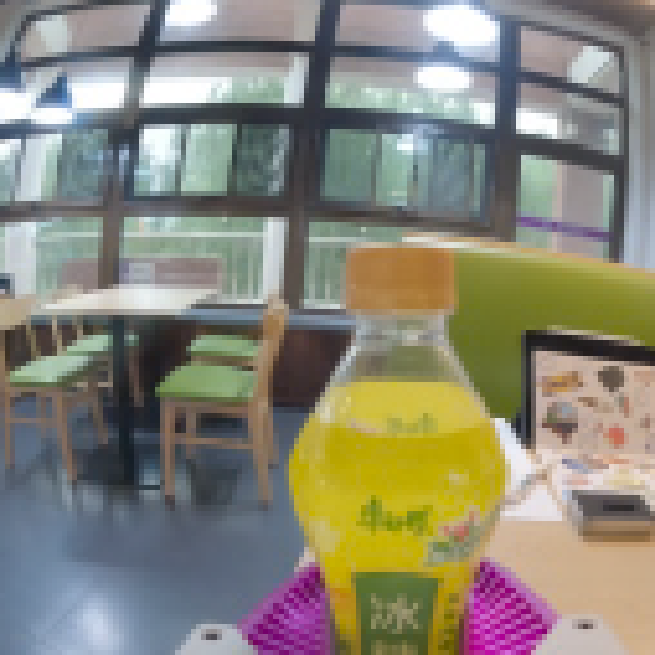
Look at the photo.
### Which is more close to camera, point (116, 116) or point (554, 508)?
point (554, 508)

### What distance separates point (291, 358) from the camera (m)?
2.9 m

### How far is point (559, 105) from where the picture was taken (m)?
2.8 m

